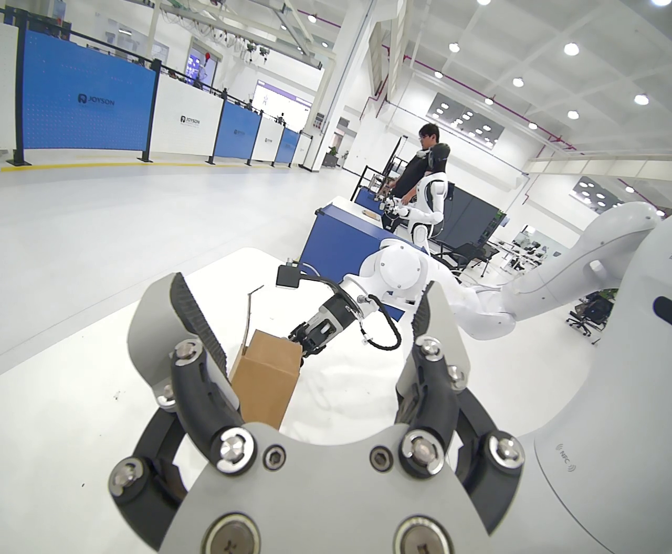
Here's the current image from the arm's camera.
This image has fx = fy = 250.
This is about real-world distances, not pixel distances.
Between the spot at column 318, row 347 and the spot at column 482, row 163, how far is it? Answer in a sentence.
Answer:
As the crow flies, the spot at column 482, row 163 to the spot at column 318, row 347 is 8.33 m.
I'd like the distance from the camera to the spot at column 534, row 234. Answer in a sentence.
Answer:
The spot at column 534, row 234 lies at roughly 6.35 m from the camera.
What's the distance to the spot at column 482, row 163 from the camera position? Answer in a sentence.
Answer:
The spot at column 482, row 163 lies at roughly 6.67 m from the camera.
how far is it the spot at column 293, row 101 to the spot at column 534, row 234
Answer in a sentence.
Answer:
The segment joining the spot at column 293, row 101 and the spot at column 534, row 234 has a length of 7.25 m.
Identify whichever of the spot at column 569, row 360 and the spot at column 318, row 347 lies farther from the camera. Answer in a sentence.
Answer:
Comparing how far the spot at column 569, row 360 and the spot at column 318, row 347 are from the camera, the farther is the spot at column 569, row 360.
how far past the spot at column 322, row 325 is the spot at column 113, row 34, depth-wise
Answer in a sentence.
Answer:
From the camera, the spot at column 113, row 34 is more distant than the spot at column 322, row 325 by 3.47 m.
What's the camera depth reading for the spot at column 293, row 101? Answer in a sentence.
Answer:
Looking through the camera, the spot at column 293, row 101 is about 6.51 m away.
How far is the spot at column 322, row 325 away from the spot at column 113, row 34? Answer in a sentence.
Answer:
The spot at column 322, row 325 and the spot at column 113, row 34 sit about 6.79 m from each other.
